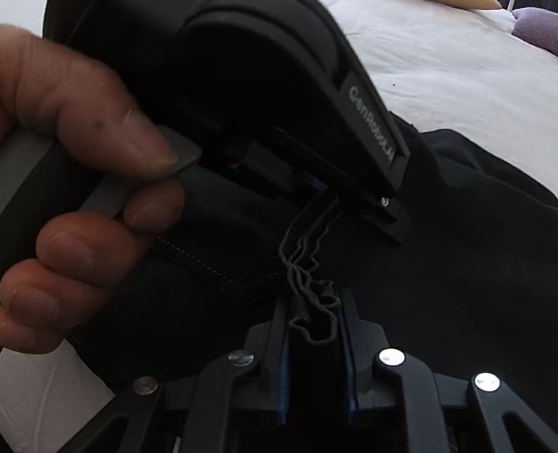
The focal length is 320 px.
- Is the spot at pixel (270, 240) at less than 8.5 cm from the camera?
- No.
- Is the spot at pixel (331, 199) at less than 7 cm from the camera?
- No.
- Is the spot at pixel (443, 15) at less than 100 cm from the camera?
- Yes.
